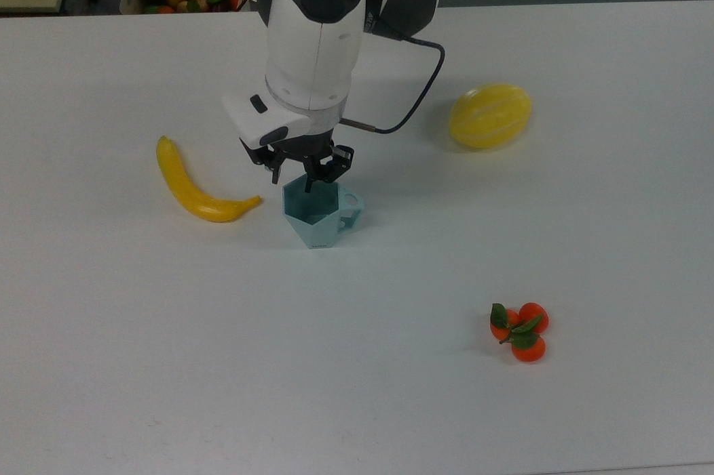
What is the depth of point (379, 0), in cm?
59.8
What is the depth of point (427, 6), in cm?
61.7
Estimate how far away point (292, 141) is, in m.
0.678
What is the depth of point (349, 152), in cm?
75.5
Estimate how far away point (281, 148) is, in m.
0.698
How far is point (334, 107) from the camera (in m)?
0.624
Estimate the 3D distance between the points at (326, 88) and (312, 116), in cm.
4.3
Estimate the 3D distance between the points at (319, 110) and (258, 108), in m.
0.063
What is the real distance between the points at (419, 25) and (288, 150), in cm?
20.2
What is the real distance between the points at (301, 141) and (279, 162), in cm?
9.6
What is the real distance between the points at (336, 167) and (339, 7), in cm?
26.8
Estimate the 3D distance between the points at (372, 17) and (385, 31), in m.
0.025
